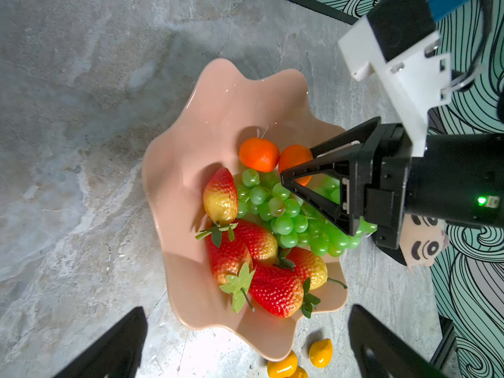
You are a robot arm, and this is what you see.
Euclidean distance to the strawberries @ (271,290) from fingertips = 0.112 metres
